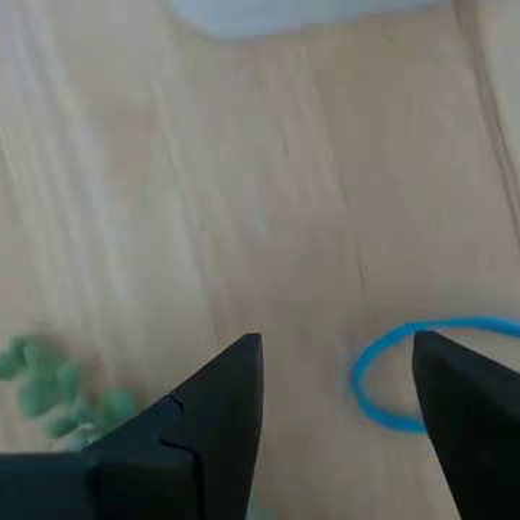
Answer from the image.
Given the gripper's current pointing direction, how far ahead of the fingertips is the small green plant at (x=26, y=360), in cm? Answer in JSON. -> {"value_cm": 2.4}
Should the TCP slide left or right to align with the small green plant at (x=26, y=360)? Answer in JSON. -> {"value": "left"}
